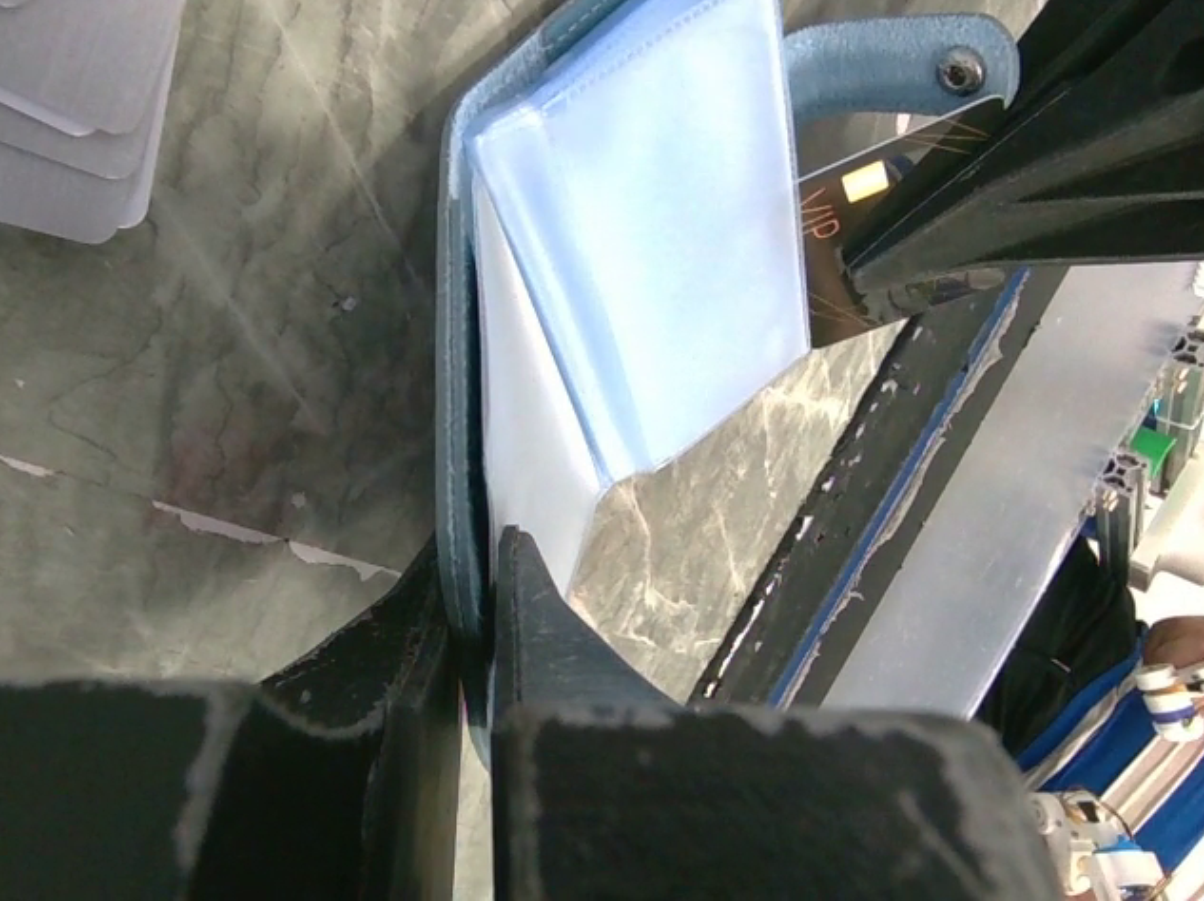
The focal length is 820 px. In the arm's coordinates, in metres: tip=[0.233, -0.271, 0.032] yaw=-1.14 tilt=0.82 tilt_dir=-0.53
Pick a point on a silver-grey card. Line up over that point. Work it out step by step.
Silver-grey card: at (73, 46)
Going straight down, the gripper lands at: (414, 496)
Error right in the picture ≈ -0.051 m
Error up in the picture ≈ 0.082 m
Picture right, in the arm's axes = (cos(yaw), sin(yaw)) = (cos(-1.14), sin(-1.14)) = (0.418, -0.909)
Picture up, in the arm's axes = (-sin(yaw), cos(yaw)) = (0.909, 0.418)
Move = error right · picture right + error up · picture up = -0.051 · (0.418, -0.909) + 0.082 · (0.909, 0.418) = (0.053, 0.081) m
Target = tip + move = (0.233, -0.271) + (0.053, 0.081) = (0.286, -0.190) m
Length of the move = √(0.053² + 0.081²) = 0.097 m
Lined up before moving (within 0.02 m)? 0.097 ≥ 0.02, so no
